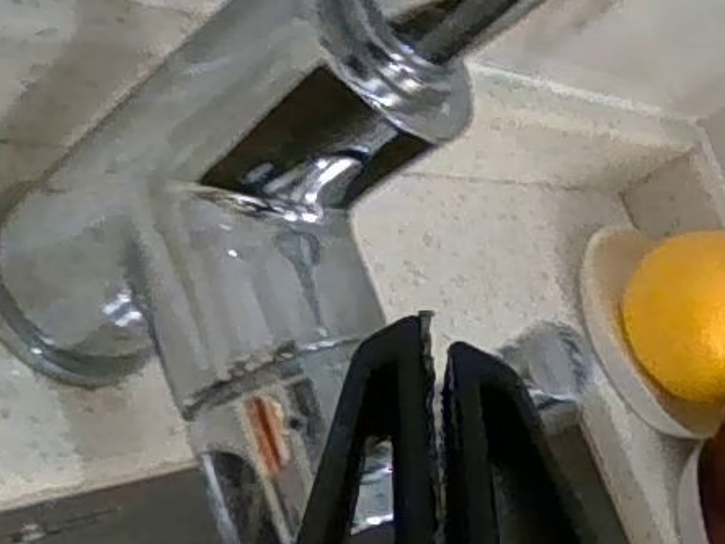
Guess how far pixel (121, 167) is from the lens.
around 22.5cm
Between pixel (48, 379) and pixel (260, 61), which is nearer the lens?
pixel (260, 61)
closer to camera: pixel (92, 95) or pixel (227, 48)?
pixel (227, 48)
whats closer to the camera pixel (235, 98) or pixel (56, 311)
pixel (235, 98)
